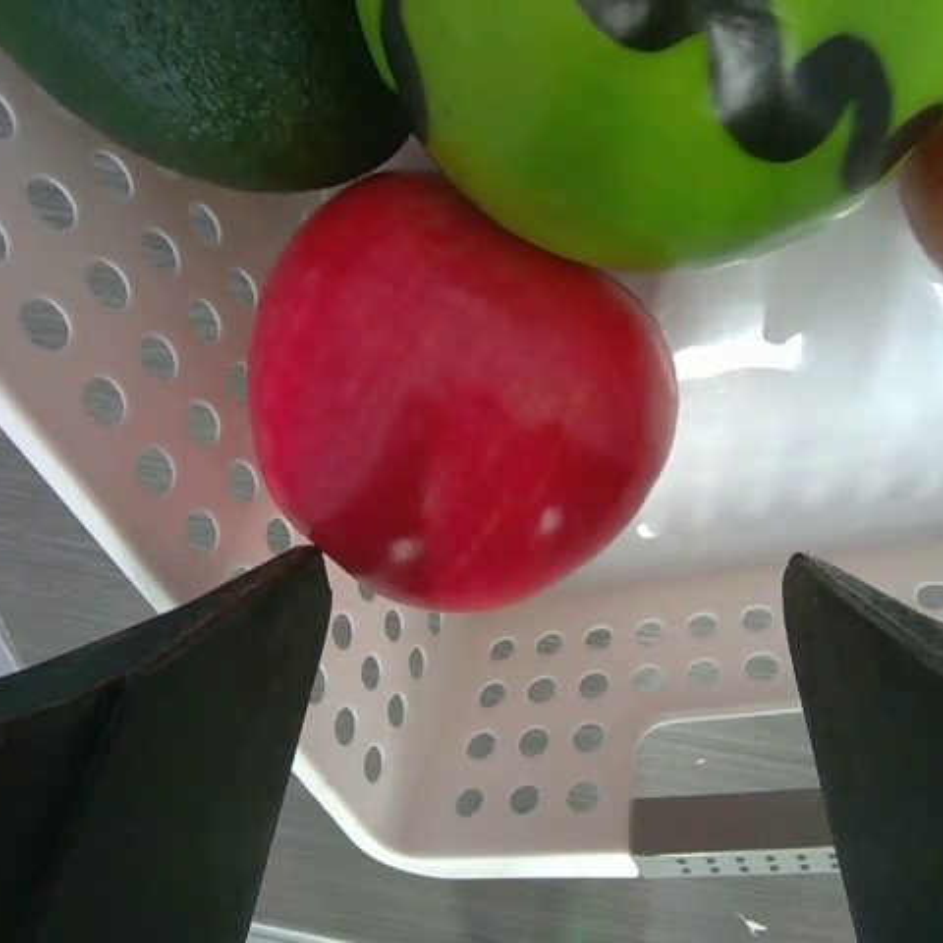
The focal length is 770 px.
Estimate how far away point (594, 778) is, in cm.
18.4
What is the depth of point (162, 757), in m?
0.086
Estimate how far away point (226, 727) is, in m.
0.103
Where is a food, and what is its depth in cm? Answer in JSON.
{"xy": [462, 391], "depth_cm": 11.9}
